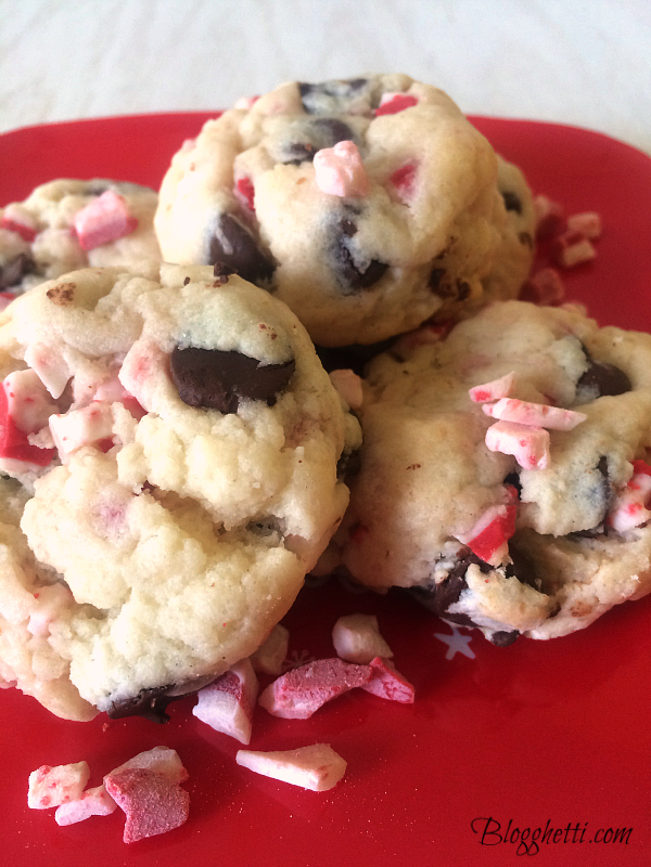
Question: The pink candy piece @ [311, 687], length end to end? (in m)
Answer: 0.016 meters

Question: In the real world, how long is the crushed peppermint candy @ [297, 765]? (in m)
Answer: 0.014 meters

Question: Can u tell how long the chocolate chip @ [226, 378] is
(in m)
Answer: 0.015 meters

